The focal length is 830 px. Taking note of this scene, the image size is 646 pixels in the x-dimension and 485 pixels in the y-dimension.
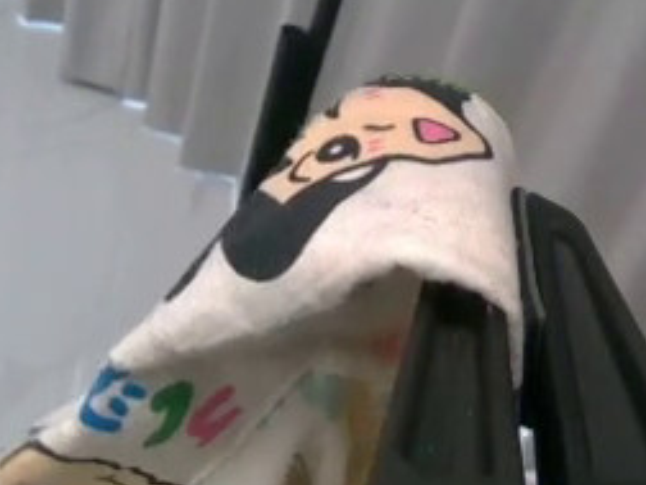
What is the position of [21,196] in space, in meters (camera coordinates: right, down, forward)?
(-0.550, -0.086, 1.623)

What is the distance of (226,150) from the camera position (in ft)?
5.861

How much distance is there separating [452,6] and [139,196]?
747mm

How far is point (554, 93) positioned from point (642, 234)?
0.828 ft

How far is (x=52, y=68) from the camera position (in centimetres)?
198.8

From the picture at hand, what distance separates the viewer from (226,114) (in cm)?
175.0

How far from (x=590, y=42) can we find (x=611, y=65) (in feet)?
0.152

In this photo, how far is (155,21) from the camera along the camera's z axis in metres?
1.823

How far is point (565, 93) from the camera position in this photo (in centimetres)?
121.7

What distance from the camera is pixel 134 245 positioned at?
62.68 inches

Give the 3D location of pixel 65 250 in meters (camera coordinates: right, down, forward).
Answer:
(-0.449, 0.013, 1.542)

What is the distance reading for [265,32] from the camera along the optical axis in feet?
5.289

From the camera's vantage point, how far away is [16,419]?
48.93 inches

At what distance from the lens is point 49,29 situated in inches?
83.29

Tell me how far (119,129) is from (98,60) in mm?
199

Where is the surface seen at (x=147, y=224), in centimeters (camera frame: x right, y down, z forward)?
(-32.9, -3.5, 164.9)
